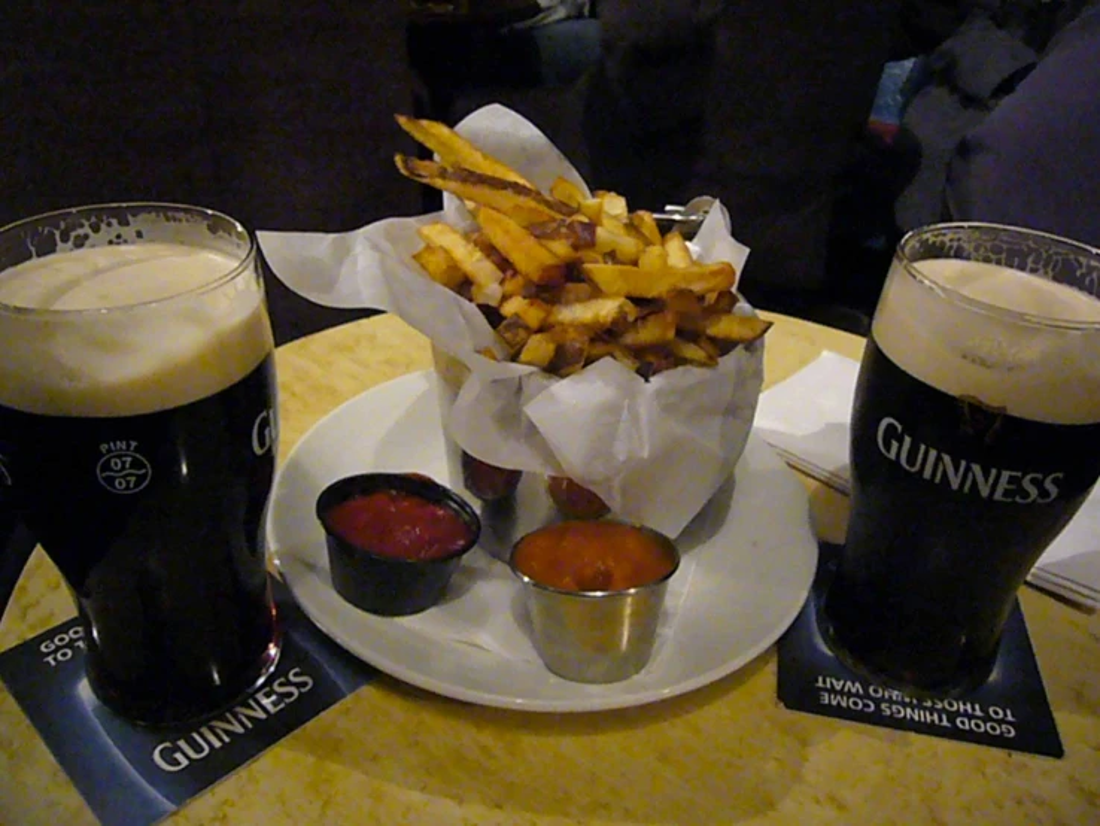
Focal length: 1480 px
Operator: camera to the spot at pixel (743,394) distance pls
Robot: 55.8 cm
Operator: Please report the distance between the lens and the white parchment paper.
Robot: 52.7 cm
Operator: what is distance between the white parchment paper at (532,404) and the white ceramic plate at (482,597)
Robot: 7.3 cm
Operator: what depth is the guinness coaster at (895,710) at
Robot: 50.4 cm
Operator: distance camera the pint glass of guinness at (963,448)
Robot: 47.4 cm
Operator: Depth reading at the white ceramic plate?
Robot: 54.0 cm
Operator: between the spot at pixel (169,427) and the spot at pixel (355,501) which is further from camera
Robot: the spot at pixel (355,501)
